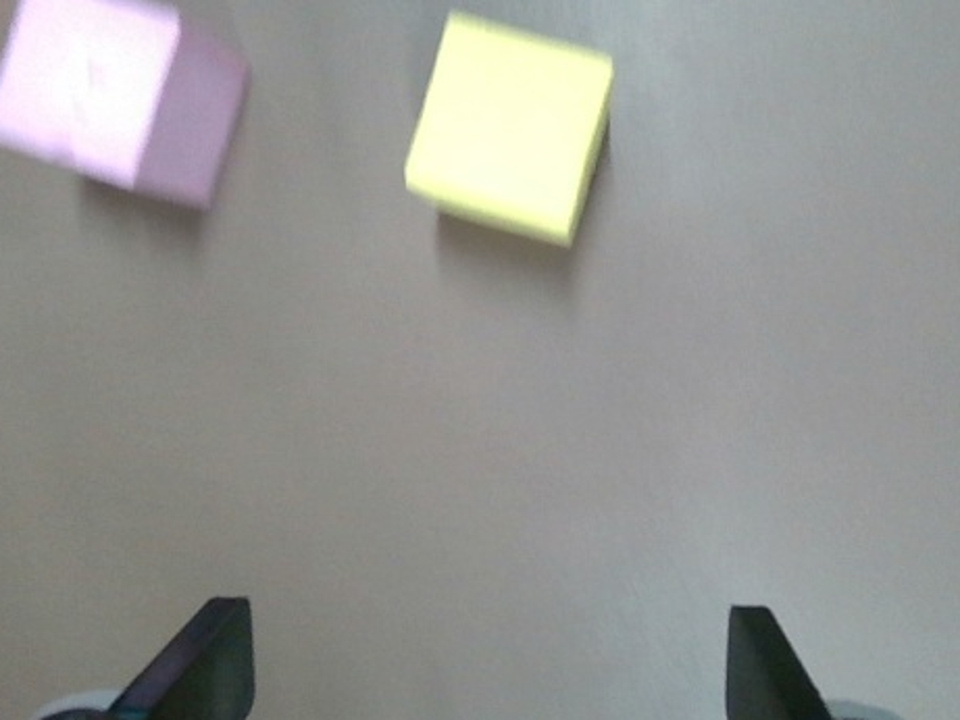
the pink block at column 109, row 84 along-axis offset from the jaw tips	13.8 centimeters
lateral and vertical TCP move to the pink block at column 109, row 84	left: 14.6 centimeters and up: 14.4 centimeters
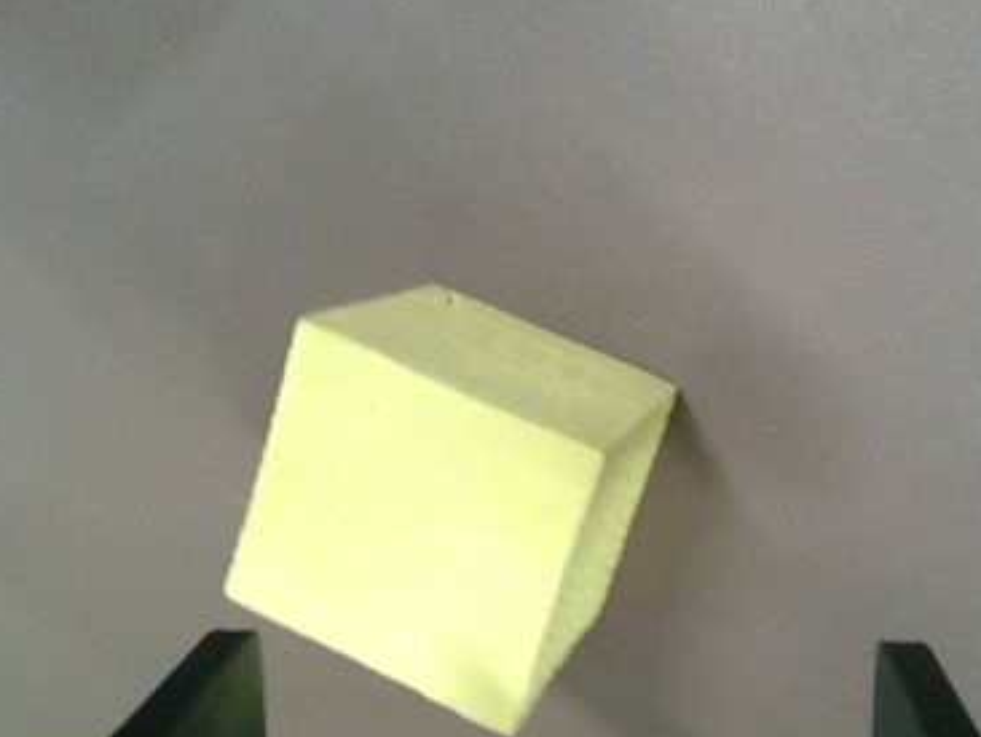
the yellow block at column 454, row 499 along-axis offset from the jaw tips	2.4 centimeters
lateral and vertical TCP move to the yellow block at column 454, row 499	left: 2.2 centimeters and up: 2.5 centimeters
